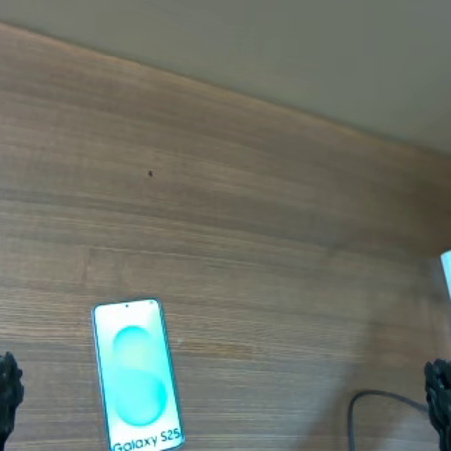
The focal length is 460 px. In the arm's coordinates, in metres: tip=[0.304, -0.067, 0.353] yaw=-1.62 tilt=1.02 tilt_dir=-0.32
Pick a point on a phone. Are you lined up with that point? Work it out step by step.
Phone: at (143, 426)
Where the gripper would land if lowered straight down: (56, 446)
Gap right in the picture ≈ 0.073 m
Gap up in the picture ≈ 0.019 m
Picture right, in the arm's axes = (cos(yaw), sin(yaw)) = (cos(-1.62), sin(-1.62)) = (-0.049, -0.999)
Picture up, in the arm's axes = (-sin(yaw), cos(yaw)) = (0.999, -0.049)
Move = gap right × picture right + gap up × picture up = 0.073 × (-0.049, -0.999) + 0.019 × (0.999, -0.049) = (0.015, -0.074) m
Goal = tip + move = (0.304, -0.067) + (0.015, -0.074) = (0.319, -0.141) m
Distance to move = √(0.015² + (-0.074)²) = 0.076 m
Lined up (within 0.02 m)? 0.076 ≥ 0.02, so no
